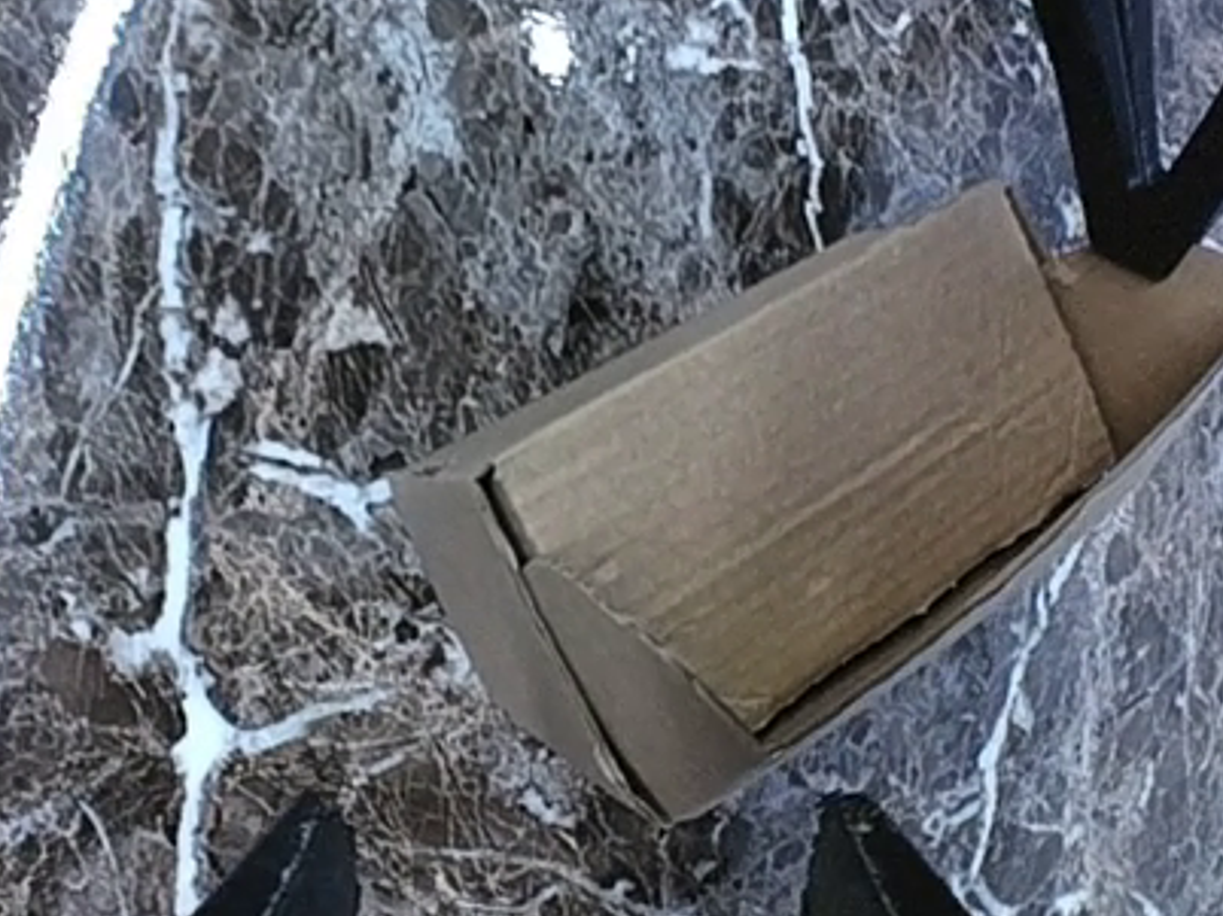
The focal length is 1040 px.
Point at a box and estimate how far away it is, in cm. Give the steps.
Location: (716, 540)
Opposite edges: (767, 283), (953, 636)
Size in the image = √((953 - 767)² + (636 - 283)²) = 399 px
Physical size ≈ 6.2 cm
Distance = focal length × physical size / size in the image = 1040 × 6.2 / 399 = 16.2 cm
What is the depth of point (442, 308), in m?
0.25
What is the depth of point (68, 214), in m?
0.23
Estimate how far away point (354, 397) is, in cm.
24.0
